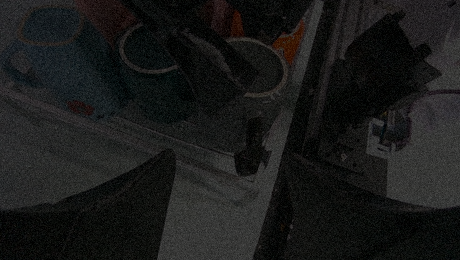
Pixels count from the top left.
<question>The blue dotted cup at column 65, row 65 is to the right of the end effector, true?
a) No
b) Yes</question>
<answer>a</answer>
